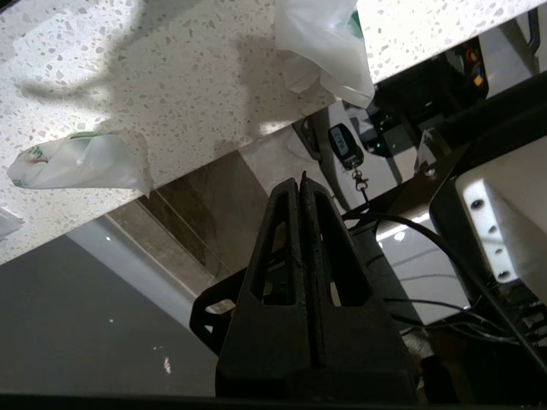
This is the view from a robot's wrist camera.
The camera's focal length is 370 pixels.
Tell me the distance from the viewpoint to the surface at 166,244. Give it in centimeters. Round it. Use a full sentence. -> The distance from the camera to the surface at 166,244 is 71 cm.
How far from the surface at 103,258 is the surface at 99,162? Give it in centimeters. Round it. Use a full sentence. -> A straight line from the surface at 99,162 to the surface at 103,258 would be 55 cm long.
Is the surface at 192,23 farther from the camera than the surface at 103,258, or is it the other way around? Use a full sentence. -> Of the pair the surface at 192,23 and the surface at 103,258, the one farther out is the surface at 103,258.
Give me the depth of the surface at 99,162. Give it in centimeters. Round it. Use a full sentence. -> In camera coordinates, the surface at 99,162 has a depth of 23 cm.
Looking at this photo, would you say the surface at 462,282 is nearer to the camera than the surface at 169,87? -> no
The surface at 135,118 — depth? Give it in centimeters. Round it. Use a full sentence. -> The distance from the camera to the surface at 135,118 is 24 cm.
